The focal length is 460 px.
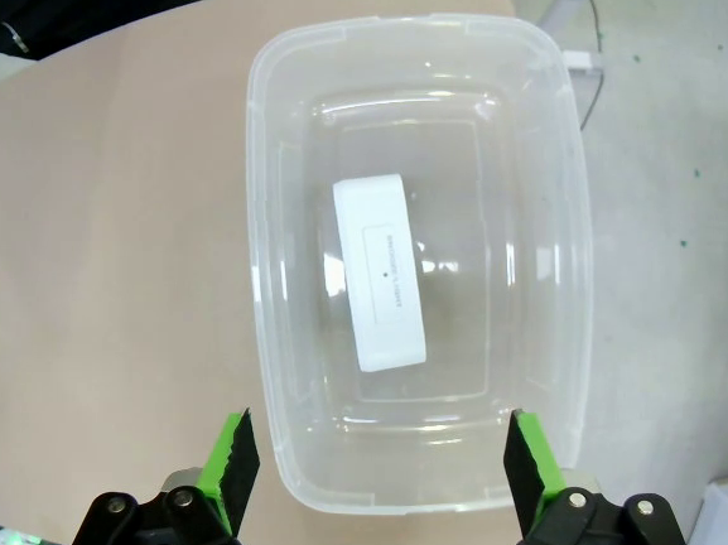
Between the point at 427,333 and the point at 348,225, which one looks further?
the point at 427,333

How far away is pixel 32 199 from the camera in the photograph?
15.57 inches

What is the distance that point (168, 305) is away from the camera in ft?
1.281

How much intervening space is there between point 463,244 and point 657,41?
106.2 centimetres

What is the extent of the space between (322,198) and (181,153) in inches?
5.42

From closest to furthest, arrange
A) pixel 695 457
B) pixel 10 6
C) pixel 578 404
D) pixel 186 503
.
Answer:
pixel 186 503, pixel 578 404, pixel 10 6, pixel 695 457

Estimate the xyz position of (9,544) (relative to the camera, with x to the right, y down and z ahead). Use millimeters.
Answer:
(-708, 536, 592)

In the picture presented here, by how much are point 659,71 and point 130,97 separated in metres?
1.177

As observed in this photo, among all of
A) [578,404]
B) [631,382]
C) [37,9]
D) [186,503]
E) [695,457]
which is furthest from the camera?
[695,457]

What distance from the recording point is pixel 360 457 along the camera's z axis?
1.256 ft

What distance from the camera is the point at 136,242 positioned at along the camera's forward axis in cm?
38.9

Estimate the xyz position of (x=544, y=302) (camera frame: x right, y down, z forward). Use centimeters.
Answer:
(14.3, 2.3, 34.4)

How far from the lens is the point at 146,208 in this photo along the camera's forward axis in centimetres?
38.6

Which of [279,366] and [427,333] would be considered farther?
[427,333]

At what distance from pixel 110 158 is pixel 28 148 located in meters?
0.125

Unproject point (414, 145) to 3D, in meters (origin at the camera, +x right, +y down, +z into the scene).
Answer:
(0.042, -0.104, 0.366)

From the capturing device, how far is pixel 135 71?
379 mm

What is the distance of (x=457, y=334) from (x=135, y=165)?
1.077 ft

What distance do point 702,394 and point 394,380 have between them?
123.0cm

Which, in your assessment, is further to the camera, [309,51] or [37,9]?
[37,9]

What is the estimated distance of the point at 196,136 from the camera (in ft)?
1.241

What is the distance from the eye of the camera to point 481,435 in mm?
379

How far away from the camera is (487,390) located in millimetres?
377
